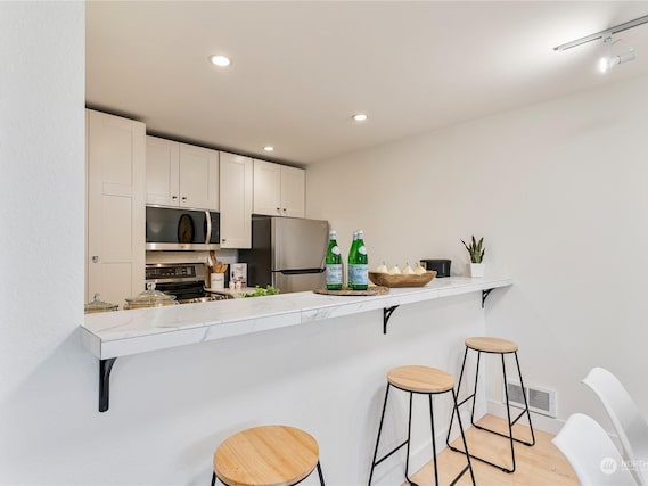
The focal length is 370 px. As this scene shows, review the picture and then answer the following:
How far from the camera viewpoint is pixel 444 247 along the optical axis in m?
3.24

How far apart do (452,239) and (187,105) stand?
239 cm

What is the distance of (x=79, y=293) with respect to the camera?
1.04m

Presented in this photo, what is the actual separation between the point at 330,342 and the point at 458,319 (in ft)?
4.46

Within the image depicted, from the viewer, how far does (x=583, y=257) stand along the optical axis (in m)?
2.54

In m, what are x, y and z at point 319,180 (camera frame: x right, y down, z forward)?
(-0.05, -0.76, 4.46)

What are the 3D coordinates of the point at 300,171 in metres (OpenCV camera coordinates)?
(-0.29, -0.88, 4.54)

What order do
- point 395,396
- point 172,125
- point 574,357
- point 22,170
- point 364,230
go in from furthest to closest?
point 364,230, point 172,125, point 574,357, point 395,396, point 22,170

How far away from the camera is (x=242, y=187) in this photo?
13.0 feet

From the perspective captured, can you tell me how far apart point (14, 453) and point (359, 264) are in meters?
1.34

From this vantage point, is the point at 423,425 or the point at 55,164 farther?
the point at 423,425

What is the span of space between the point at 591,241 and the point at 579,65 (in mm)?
1128

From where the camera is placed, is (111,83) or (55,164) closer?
(55,164)

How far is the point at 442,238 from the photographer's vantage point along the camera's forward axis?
3.27 m

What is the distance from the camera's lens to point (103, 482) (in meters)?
1.05

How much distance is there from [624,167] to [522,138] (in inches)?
27.0

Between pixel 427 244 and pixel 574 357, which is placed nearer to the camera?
pixel 574 357

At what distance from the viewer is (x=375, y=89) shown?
8.13ft

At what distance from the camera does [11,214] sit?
942 millimetres

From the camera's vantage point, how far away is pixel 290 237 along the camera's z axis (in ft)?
13.1

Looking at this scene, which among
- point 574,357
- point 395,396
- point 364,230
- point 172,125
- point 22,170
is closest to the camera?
point 22,170

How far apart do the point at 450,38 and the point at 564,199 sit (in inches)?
58.1

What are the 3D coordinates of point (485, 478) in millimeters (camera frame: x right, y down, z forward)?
(922, 1345, 2109)
